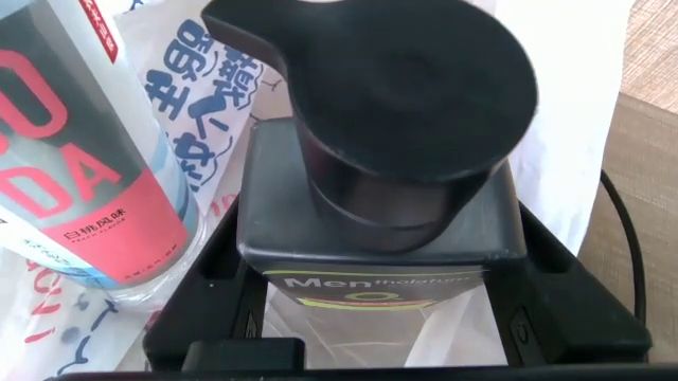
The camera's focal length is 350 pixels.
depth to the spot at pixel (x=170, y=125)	20 cm
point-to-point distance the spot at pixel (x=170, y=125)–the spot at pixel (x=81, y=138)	13 cm
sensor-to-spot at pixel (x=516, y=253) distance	7 cm
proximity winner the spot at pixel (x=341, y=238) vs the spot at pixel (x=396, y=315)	the spot at pixel (x=341, y=238)
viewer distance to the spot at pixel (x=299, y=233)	7 cm
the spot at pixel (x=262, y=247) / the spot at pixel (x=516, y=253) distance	5 cm
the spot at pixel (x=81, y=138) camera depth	8 cm
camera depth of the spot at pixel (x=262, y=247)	7 cm
